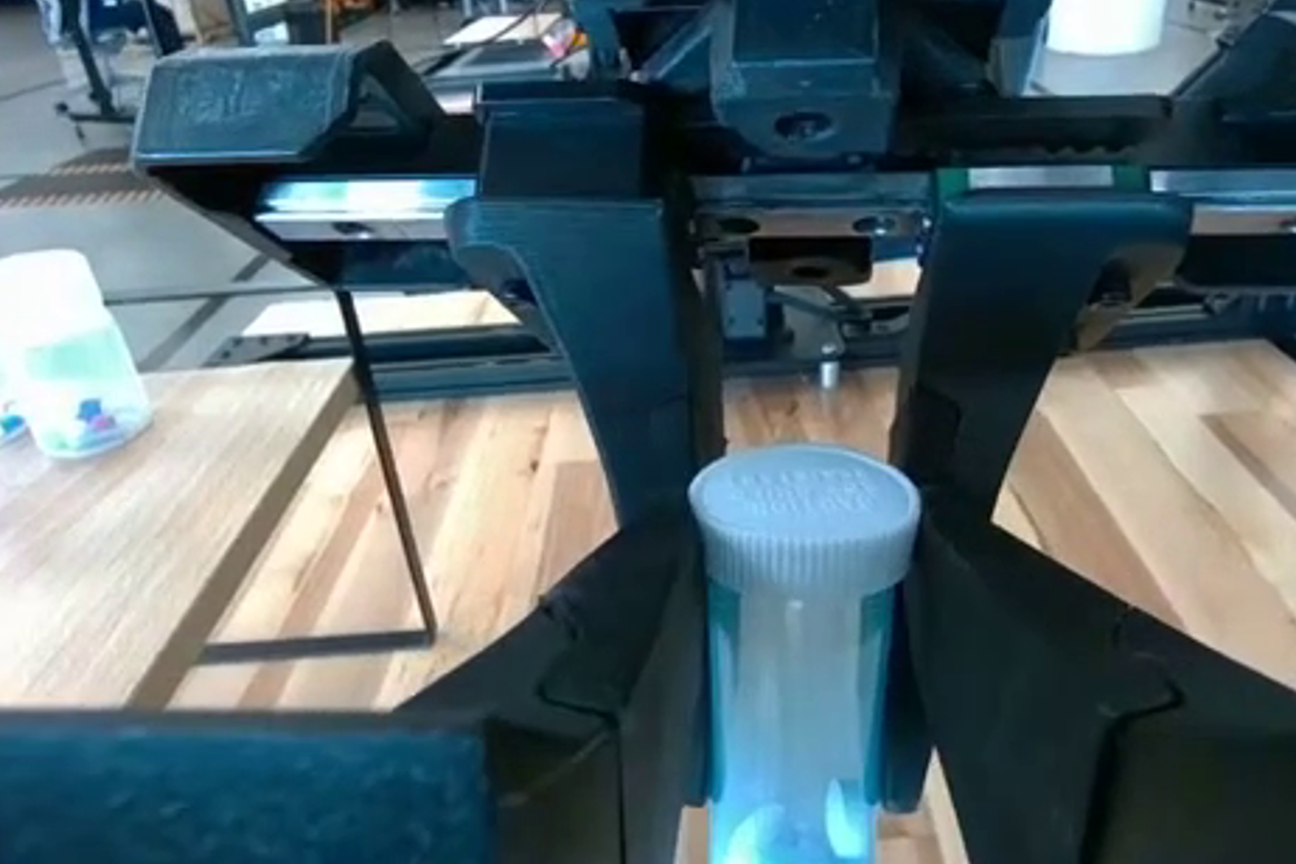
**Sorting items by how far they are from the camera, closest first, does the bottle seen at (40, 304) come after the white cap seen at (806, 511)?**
Yes.

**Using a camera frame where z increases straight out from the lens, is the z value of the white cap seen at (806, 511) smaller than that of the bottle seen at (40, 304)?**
Yes.

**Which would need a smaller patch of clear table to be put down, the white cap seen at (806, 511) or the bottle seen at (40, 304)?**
The white cap.

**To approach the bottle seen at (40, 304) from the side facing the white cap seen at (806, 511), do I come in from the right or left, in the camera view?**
Right.

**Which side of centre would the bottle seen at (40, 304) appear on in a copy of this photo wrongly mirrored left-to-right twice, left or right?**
Left.

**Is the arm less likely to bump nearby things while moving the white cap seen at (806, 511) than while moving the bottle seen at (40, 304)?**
Yes.

